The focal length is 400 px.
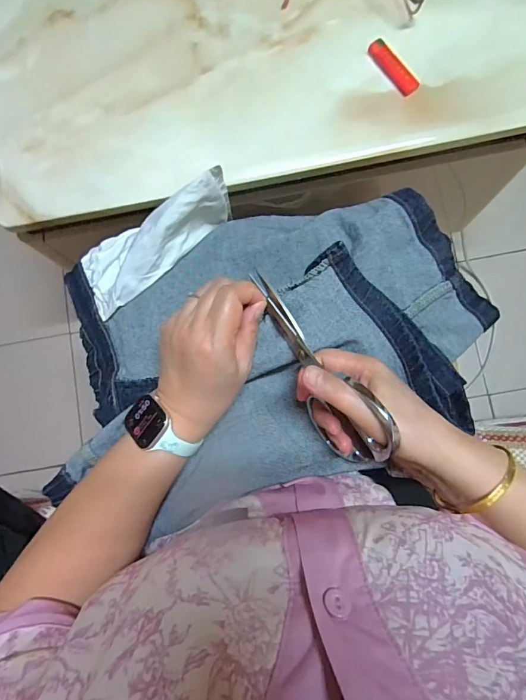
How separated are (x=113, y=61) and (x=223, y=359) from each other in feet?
1.53

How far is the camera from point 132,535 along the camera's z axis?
0.33 m

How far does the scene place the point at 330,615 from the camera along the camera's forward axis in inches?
8.12

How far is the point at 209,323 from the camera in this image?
0.30 meters

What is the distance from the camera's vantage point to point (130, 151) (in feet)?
1.64

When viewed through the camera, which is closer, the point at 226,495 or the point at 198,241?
the point at 226,495

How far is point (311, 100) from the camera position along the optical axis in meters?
0.49

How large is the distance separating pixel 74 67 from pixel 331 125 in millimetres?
344

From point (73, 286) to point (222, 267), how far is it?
0.17 metres

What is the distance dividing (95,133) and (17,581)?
1.642 feet

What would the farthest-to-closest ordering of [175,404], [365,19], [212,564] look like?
[365,19] → [175,404] → [212,564]

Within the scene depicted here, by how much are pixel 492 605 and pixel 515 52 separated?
583 mm

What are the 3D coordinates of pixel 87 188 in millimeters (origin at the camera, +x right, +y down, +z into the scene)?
(-218, -200, 496)

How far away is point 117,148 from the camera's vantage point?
49.9 centimetres

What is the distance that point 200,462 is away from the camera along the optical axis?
14.47 inches

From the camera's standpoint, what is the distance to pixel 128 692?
0.624 feet

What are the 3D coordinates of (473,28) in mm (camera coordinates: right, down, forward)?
(250, -383, 489)

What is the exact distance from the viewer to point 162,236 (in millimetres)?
374

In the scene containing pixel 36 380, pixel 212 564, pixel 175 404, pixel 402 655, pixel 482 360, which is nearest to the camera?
pixel 402 655

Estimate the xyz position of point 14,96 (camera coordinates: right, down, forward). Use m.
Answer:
(-0.325, -0.330, 0.525)

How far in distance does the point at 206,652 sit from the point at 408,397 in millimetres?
208

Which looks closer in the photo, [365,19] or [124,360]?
[124,360]

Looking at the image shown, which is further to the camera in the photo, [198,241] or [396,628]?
[198,241]
